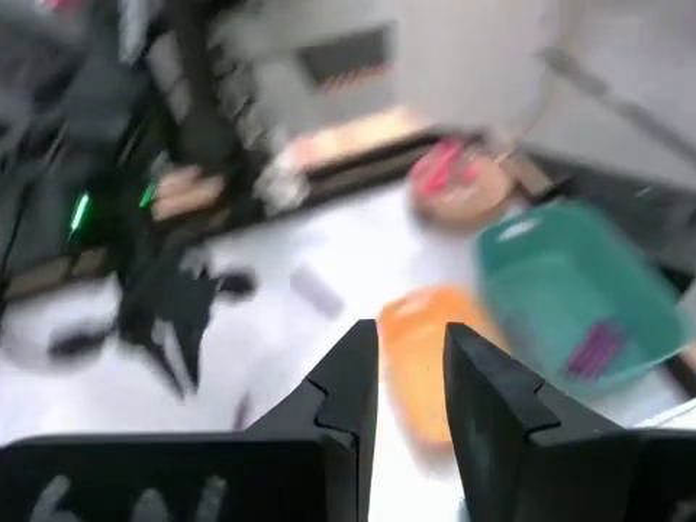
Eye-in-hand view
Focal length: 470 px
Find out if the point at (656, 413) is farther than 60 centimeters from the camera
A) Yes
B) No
B

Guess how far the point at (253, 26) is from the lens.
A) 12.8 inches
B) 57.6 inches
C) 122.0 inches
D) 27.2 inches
C

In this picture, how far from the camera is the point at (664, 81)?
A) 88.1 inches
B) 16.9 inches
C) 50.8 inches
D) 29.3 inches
A

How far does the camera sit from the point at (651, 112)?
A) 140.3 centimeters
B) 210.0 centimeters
B

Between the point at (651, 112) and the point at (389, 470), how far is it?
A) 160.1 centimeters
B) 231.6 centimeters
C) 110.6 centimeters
B

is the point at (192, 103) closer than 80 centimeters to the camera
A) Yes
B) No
A

